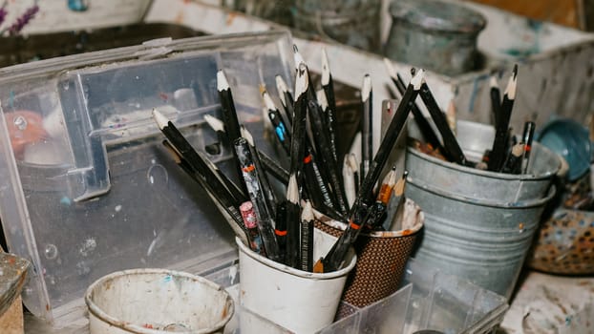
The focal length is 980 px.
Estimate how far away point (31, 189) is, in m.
0.623
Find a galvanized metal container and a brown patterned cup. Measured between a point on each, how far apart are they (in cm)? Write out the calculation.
Galvanized metal container: at (478, 211), depth ≈ 71.6 cm
Brown patterned cup: at (377, 259), depth ≈ 66.6 cm
Gap in the image plane ≈ 8.3 cm
Depth gap = 71.6 - 66.6 = 5.0 cm
Distance = √(gap in the image plane² + depth gap²) = √(8.3² + 5.0²) = 9.7 cm
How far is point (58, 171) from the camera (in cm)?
63.3
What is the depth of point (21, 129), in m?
0.617
